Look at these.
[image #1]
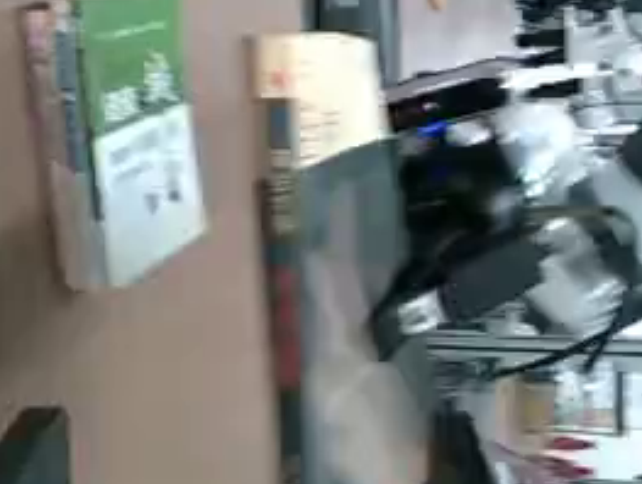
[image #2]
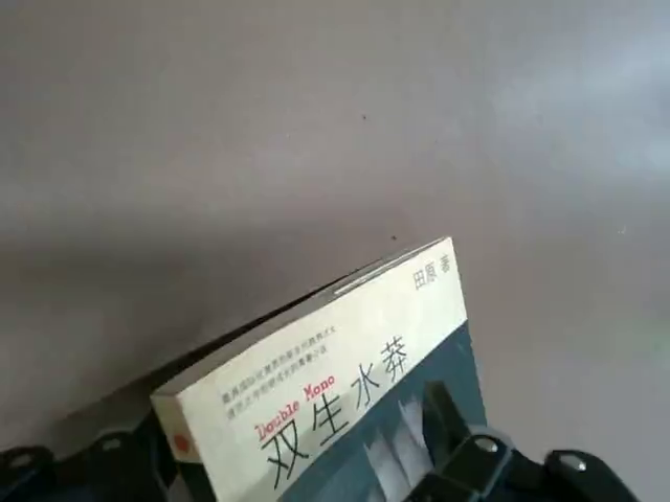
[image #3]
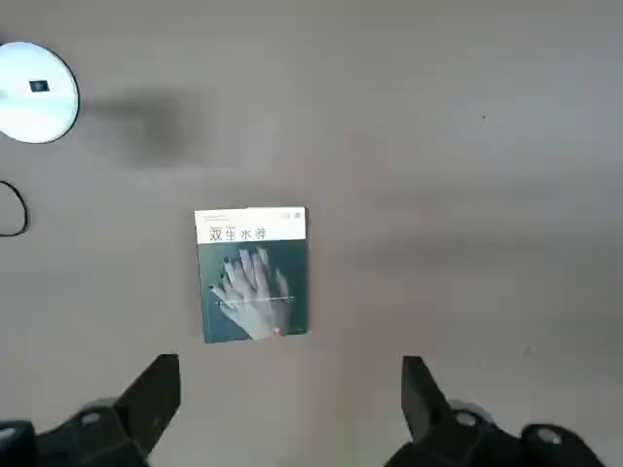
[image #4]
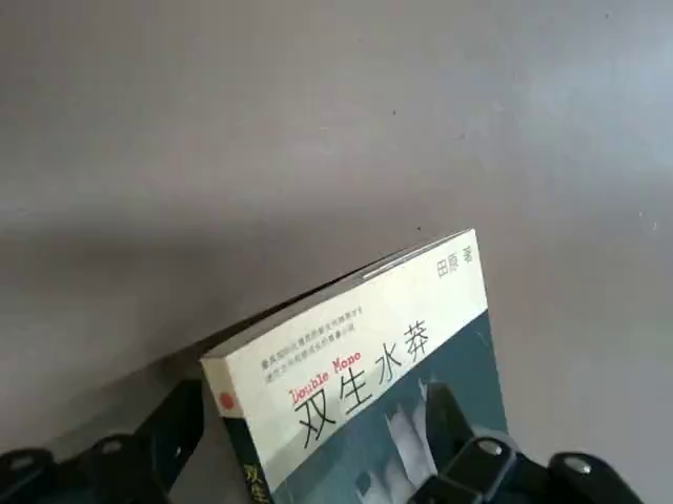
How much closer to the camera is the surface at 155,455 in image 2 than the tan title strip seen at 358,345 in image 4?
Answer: 6.3 cm
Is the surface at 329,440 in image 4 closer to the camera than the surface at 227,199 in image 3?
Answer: yes
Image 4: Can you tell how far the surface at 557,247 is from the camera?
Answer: 31.7 cm
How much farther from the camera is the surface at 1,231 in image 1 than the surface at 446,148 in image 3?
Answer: 12.7 cm
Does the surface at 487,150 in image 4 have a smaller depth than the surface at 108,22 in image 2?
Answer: no
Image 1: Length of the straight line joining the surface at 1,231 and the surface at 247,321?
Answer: 50.1 cm
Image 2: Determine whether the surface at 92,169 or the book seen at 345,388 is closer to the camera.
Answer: the surface at 92,169
